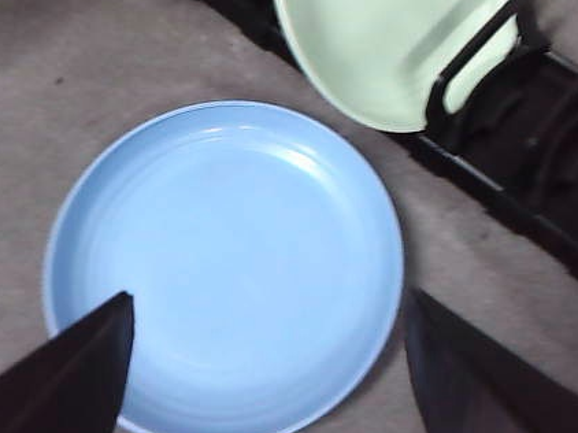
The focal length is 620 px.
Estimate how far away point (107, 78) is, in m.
0.43
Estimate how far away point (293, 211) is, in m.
0.38
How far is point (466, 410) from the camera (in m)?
0.09
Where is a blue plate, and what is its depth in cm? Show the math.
Pixel: (225, 267)
Edges: (124, 136), (330, 409)
Apparent size = sqrt((330 - 124)**2 + (409 - 136)**2) = 342 px
Real size ~ 19.6 cm
Depth = focal length * real size / apparent size = 620 * 19.6 / 342 = 35.5 cm
